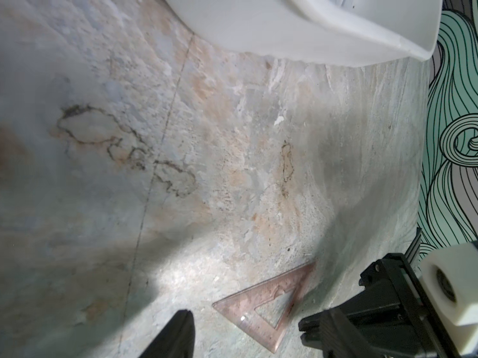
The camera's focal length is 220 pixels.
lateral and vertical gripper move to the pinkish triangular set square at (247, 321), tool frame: left: 0.007 meters; down: 0.056 meters
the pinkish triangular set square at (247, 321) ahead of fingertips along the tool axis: 0.038 meters
